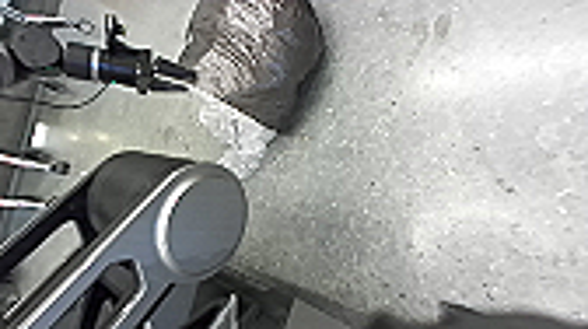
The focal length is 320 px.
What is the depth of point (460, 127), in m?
0.495
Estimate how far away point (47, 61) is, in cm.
50.9
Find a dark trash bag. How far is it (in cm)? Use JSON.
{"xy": [253, 47], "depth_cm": 57.7}
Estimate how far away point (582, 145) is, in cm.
40.0
